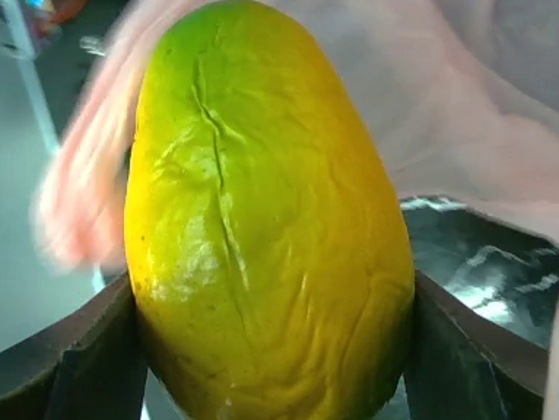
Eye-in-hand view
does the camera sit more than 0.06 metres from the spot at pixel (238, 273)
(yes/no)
Yes
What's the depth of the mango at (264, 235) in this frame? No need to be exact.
0.11 metres
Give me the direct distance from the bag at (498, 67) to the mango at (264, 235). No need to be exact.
0.23 metres
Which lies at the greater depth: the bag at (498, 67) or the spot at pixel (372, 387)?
The bag at (498, 67)
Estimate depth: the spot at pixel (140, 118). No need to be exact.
0.13 metres
